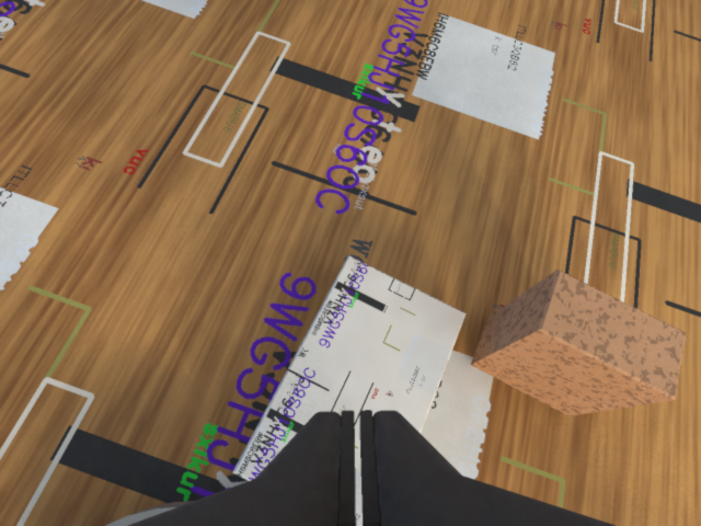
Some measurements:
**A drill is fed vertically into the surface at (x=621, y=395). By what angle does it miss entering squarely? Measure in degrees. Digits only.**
90

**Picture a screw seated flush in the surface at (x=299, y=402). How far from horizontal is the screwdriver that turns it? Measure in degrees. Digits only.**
90

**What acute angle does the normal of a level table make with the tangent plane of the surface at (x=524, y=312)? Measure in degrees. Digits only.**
0

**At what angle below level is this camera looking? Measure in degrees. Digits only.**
66

